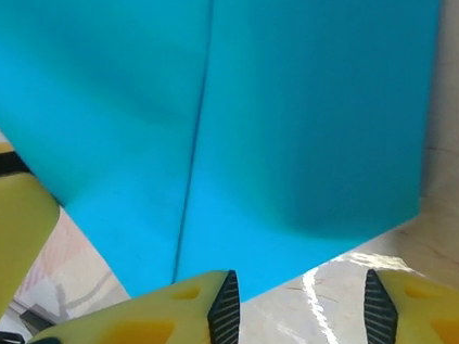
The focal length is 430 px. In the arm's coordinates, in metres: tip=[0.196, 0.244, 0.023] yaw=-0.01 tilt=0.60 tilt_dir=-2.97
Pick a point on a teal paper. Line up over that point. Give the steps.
Teal paper: at (196, 47)
Going straight down, the gripper lands at: (324, 261)
Error right in the picture ≈ -0.030 m
Error up in the picture ≈ 0.048 m
Picture right, in the arm's axes = (cos(yaw), sin(yaw)) = (cos(-0.01), sin(-0.01)) = (1.000, -0.010)
Picture up, in the arm's axes = (-sin(yaw), cos(yaw)) = (0.010, 1.000)
Move = error right · picture right + error up · picture up = -0.030 · (1.000, -0.010) + 0.048 · (0.010, 1.000) = (-0.030, 0.048) m
New position = tip + move = (0.196, 0.244) + (-0.030, 0.048) = (0.166, 0.292) m
Distance to move = √((-0.030)² + 0.048²) = 0.057 m
Lined up before moving (within 0.02 m)? 0.057 ≥ 0.02, so no
